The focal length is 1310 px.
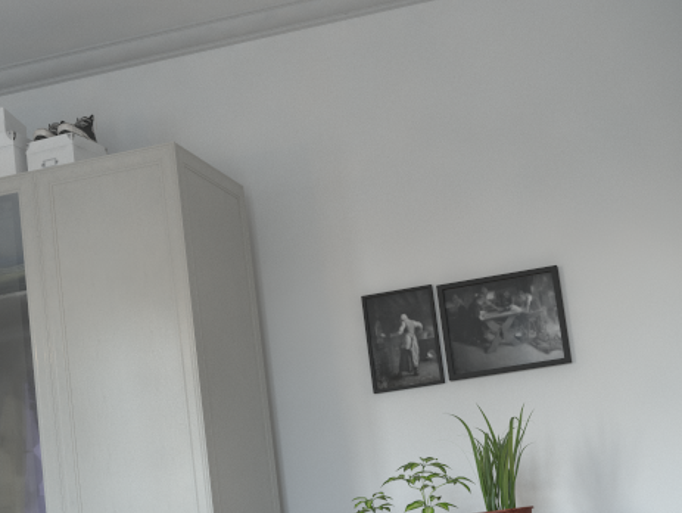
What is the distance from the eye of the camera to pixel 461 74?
15.1 ft

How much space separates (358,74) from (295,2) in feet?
1.11

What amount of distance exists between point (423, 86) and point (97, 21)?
117 cm

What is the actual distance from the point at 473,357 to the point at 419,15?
1235mm

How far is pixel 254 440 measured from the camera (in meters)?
4.25

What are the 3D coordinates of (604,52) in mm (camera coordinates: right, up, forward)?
(896, 691, 4464)

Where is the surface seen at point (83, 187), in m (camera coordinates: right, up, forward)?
(-0.80, 0.21, 4.09)

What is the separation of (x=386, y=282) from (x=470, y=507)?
827mm

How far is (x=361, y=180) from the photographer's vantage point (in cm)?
462

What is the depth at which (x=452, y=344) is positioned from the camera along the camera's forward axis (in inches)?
174

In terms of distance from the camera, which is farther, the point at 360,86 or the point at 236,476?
the point at 360,86

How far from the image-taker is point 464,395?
439 cm

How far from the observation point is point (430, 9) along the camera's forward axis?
4663 millimetres

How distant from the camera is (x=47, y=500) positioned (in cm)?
394

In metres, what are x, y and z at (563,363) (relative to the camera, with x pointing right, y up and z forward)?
(0.74, -0.35, 4.30)

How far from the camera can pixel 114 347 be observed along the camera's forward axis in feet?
13.0

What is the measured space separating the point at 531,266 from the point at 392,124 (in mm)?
712

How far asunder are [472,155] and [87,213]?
4.38 feet

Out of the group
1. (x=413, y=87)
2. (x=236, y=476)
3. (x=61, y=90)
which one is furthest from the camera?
(x=61, y=90)

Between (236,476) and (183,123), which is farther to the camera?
(183,123)

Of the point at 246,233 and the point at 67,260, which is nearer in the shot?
the point at 67,260

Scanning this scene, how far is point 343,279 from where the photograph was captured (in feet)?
15.0

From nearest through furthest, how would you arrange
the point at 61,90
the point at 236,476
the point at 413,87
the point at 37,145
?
the point at 236,476
the point at 37,145
the point at 413,87
the point at 61,90
